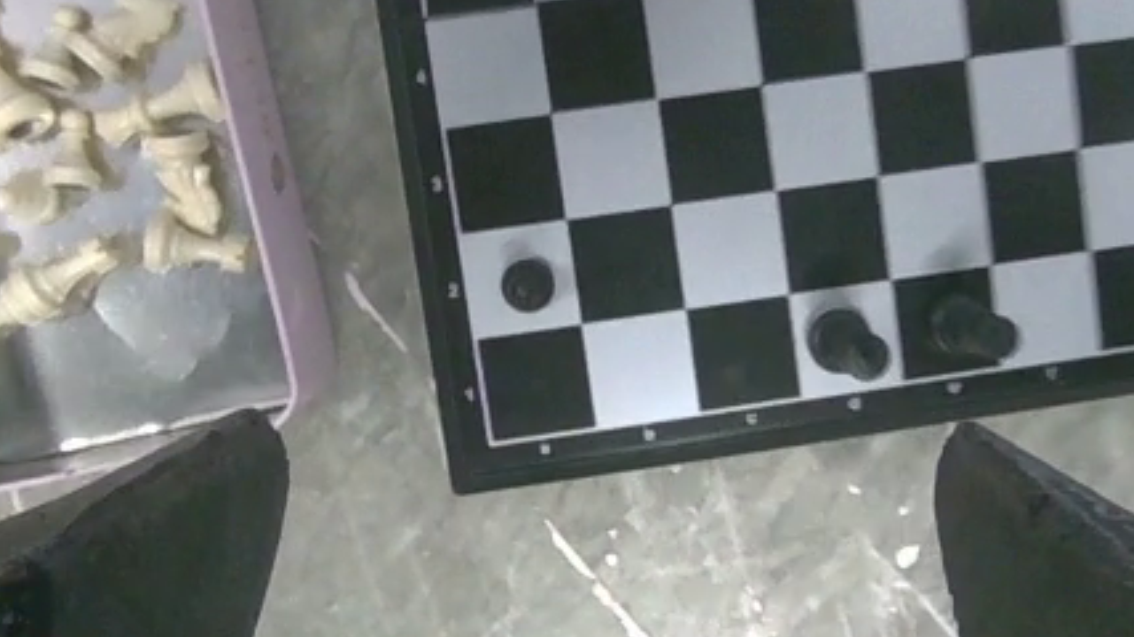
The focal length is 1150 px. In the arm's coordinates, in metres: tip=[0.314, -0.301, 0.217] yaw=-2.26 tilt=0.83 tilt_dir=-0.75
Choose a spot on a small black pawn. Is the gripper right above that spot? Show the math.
Small black pawn: at (527, 282)
Going straight down, the gripper lands at: (589, 312)
Offset right in the image ≈ -0.019 m
Offset up in the image ≈ 0.009 m
Image right, in the arm's axes = (cos(yaw), sin(yaw)) = (cos(-2.26), sin(-2.26)) = (-0.636, -0.772)
Image up, in the arm's axes = (-sin(yaw), cos(yaw)) = (0.772, -0.636)
Move = offset right × image right + offset up × image up = -0.019 × (-0.636, -0.772) + 0.009 × (0.772, -0.636) = (0.019, 0.009) m
Target = tip + move = (0.314, -0.301) + (0.019, 0.009) = (0.333, -0.292) m
Length of the move = √(0.019² + 0.009²) = 0.021 m
Lined up (within 0.02 m)? 0.021 ≥ 0.02, so no
